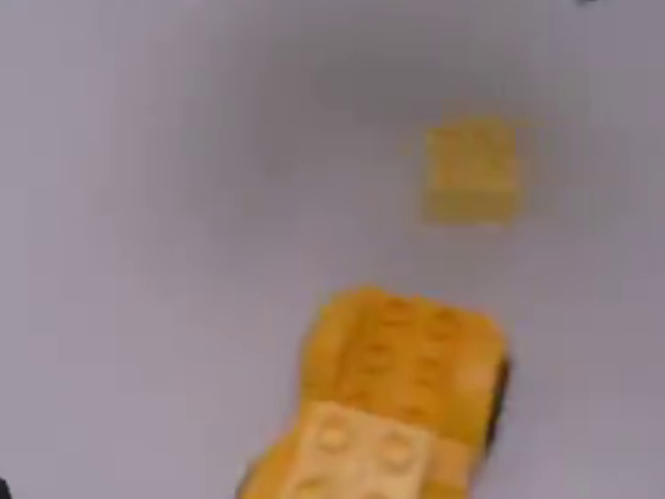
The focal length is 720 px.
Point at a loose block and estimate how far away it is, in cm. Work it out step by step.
Position in the image: (473, 169)
Edges: (473, 117), (473, 222)
Size in pixels = 222 - 117 = 105 px
Physical size ≈ 4.1 cm
Depth = focal length * physical size / size in pixels = 720 * 4.1 / 105 = 28.1 cm
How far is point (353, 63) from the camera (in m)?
0.32
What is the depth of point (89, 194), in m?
0.29
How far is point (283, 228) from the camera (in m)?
0.27
